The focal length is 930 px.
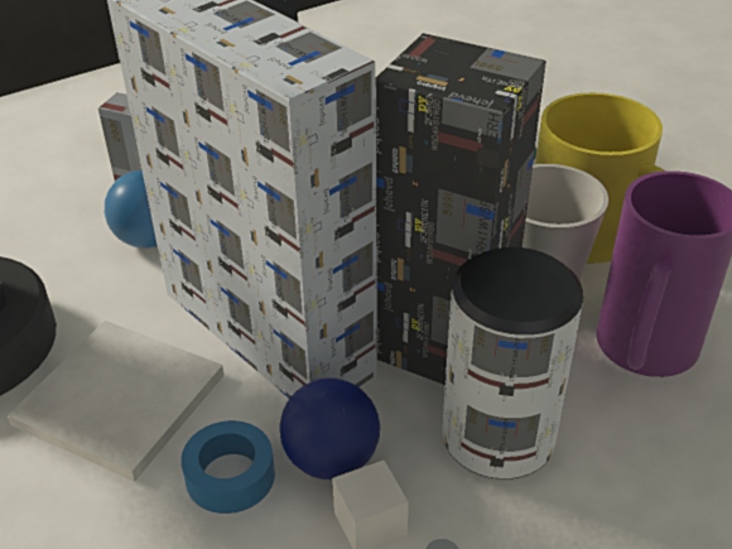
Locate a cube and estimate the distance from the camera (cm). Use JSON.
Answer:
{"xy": [370, 506], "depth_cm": 47.9}

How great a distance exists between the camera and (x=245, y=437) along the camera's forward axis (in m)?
0.53

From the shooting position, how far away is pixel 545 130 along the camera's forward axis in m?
0.64

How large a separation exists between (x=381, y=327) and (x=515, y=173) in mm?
137

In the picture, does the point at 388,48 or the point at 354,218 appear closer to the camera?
the point at 354,218

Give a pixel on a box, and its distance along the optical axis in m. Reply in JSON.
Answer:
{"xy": [256, 174], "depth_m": 0.476}

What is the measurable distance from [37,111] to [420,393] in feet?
1.58

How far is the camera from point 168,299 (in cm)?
64.9

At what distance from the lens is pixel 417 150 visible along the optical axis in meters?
0.48

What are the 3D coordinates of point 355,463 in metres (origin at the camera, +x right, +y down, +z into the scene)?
(-0.006, 0.103, 0.504)

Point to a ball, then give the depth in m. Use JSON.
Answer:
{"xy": [330, 428], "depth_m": 0.494}

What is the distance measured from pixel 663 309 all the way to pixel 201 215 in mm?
278

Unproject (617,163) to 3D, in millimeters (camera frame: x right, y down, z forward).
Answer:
(166, -73, 619)

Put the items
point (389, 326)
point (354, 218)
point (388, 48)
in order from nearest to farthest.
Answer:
point (354, 218) → point (389, 326) → point (388, 48)

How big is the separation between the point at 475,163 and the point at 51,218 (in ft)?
1.28

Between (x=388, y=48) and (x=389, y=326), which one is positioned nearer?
(x=389, y=326)

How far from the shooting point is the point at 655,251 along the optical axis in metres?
0.53

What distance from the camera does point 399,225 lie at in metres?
0.52

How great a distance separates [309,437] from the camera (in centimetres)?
49.5

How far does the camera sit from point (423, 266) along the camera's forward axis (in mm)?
532
